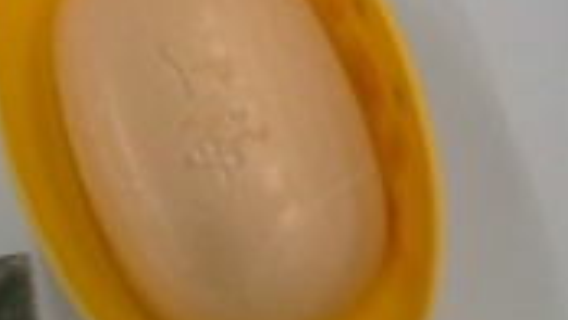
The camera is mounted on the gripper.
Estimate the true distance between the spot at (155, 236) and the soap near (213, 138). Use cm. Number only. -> 2.2
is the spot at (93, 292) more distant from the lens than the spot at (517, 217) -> No
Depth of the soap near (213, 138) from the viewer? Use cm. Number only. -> 13.5
